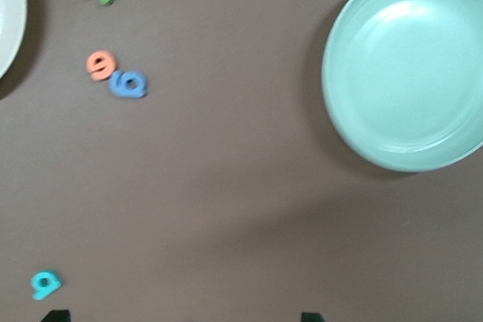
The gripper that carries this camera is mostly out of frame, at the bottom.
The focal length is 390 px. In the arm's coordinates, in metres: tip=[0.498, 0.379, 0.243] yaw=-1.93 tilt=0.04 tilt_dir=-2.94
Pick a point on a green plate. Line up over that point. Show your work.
Green plate: at (426, 62)
Where the gripper would land: (197, 200)
Gap right in the image ≈ 0.233 m
Gap up in the image ≈ 0.140 m
Image right, in the arm's axes = (cos(yaw), sin(yaw)) = (cos(-1.93), sin(-1.93)) = (-0.352, -0.936)
Image up, in the arm's axes = (-sin(yaw), cos(yaw)) = (0.936, -0.352)
Move = gap right × image right + gap up × image up = 0.233 × (-0.352, -0.936) + 0.140 × (0.936, -0.352) = (0.049, -0.267) m
Target = tip + move = (0.498, 0.379) + (0.049, -0.267) = (0.547, 0.112) m
Distance to move = √(0.049² + (-0.267)²) = 0.271 m
Lined up already (within 0.02 m)? 0.271 ≥ 0.02, so no
